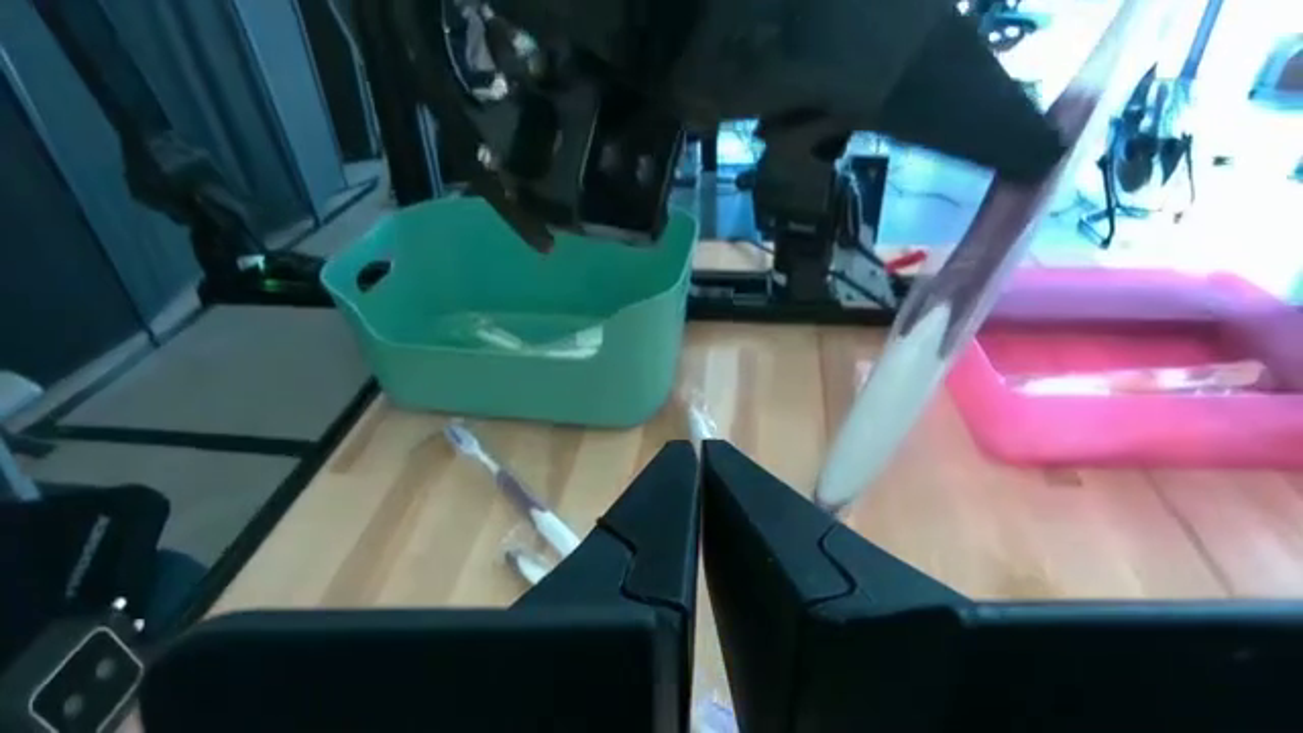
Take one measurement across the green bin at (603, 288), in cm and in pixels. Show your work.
Real size ≈ 25.0 cm
Opposite edges: (335, 298), (682, 322)
Size in the image = √((682 − 335)² + (322 − 298)²) = 348 px
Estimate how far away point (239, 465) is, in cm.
177.4
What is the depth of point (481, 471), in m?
0.479
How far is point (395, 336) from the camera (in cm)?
58.5
